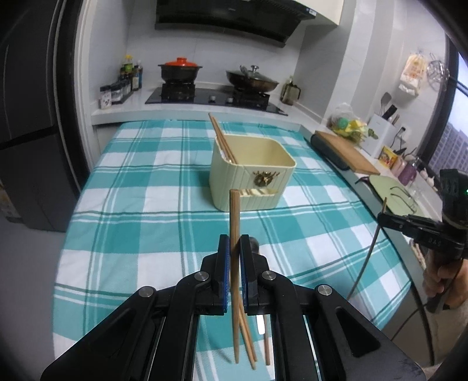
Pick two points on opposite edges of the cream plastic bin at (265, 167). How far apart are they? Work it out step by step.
Actual size: about 17.8 cm
Edge pixels: (249, 210), (255, 136)
Size in the image = sqrt((255 - 249)^2 + (210 - 136)^2) = 74 px
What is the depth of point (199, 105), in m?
0.753
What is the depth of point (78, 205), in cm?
30.6
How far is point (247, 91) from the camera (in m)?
0.923
